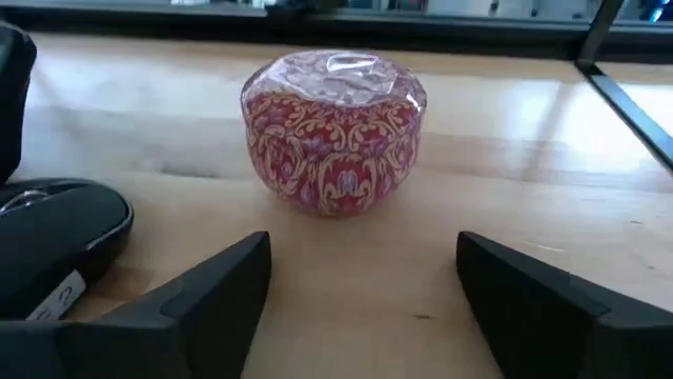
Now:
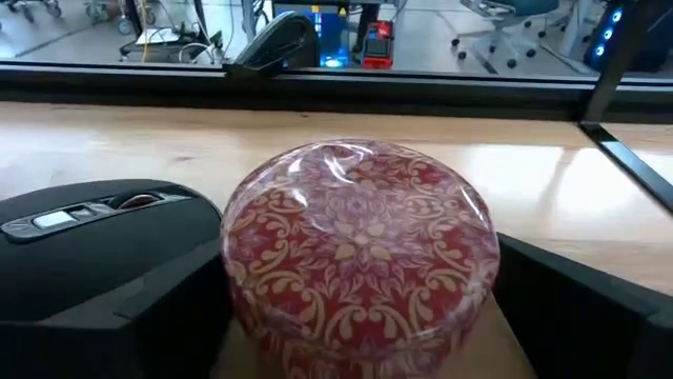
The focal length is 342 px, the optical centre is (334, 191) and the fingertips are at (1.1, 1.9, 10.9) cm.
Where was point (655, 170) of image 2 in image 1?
[634, 100]
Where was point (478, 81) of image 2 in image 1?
[487, 22]
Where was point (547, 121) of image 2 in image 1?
[548, 60]
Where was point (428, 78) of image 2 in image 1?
[441, 19]
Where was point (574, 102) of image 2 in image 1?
[573, 42]
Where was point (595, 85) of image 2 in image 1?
[590, 26]
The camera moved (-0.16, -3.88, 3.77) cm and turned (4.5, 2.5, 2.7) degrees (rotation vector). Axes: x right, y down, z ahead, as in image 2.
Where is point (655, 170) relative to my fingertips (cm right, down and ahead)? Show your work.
In image 1: (634, 100)
Lens distortion: small
Corrected for the turn = (634, 100) rotated by (-4.5, -2.5, -2.7) degrees = (600, 118)
Shift in x = 600 - 655 = -55 px
Pixels from centre = 600 - 334 = 266 px
Depth = (focal length * move right - pixels from centre * move ahead) / shift = (342 * (-0.16) - 266 * 3.77) / (-55) = (-54.72 - 1002.82) / (-55) = -1057.54 / (-55) = 19.2 cm
Right of the camera: about 18.3 cm
Down from the camera: about -1.2 cm
From the fingertips = (right, down, depth) - fingertips = (18.3, -1.2, 19.2) - (1.1, 1.9, 10.9) = (17.2, -3.1, 8.3) cm
Is that point where the fingertips would close? no
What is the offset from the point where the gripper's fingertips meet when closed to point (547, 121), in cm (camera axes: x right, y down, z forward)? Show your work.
In image 1: (548, 60)
Lens distortion: small
Corrected for the turn = (548, 60) rotated by (-4.5, -2.5, -2.7) degrees = (517, 84)
Shift in y = 84 - 121 = -37 px
Pixels from centre = 84 - 191 = -107 px
Depth = (focal length * move down - pixels from centre * move ahead) / shift = (342 * (-3.88) - (-107) * 3.77) / (-37) = (-1326.96 - (-403.39)) / (-37) = -923.57 / (-37) = 25.0 cm
Right of the camera: about 15.7 cm
Down from the camera: about -5.2 cm
From the fingertips = (right, down, depth) - fingertips = (15.7, -5.2, 25.0) - (1.1, 1.9, 10.9) = (14.6, -7.1, 14.1) cm
Is that point where the fingertips would close? no
